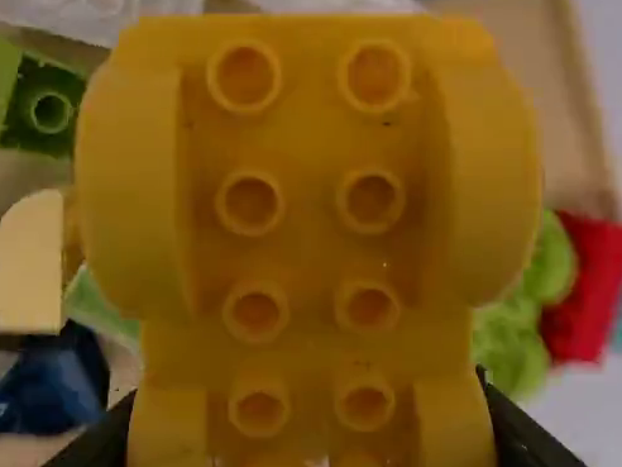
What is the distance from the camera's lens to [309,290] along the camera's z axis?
7.9 cm

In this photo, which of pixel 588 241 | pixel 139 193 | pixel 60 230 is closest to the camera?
pixel 139 193

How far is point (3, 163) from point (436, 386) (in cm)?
17.3

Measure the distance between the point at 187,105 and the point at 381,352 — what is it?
0.05m

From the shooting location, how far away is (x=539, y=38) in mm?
210

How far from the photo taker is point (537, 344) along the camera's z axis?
0.708 feet

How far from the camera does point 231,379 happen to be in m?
0.08

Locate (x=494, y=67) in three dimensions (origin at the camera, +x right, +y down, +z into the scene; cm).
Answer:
(2.6, -2.4, 7.0)

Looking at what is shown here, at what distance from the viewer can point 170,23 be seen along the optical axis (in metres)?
0.07

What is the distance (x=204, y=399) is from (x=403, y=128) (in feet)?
0.17

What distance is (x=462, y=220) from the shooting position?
6.7cm

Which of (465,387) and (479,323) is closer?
(465,387)

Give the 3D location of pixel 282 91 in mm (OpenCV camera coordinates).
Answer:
(-4, -21, 72)

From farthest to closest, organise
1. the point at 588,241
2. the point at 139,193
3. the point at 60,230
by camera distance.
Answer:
the point at 588,241 > the point at 60,230 > the point at 139,193

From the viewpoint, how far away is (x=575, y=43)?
8.17 inches

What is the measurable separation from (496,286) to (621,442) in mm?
280

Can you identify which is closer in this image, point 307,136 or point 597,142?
point 307,136

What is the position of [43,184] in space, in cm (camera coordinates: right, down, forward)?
(-10.0, -1.8, 18.3)

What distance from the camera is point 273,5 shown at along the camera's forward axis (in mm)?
174

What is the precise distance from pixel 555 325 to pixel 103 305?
0.19 meters

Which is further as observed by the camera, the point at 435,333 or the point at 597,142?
the point at 597,142

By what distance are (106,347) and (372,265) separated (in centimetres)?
16.1

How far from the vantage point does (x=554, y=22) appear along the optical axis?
20.8 cm
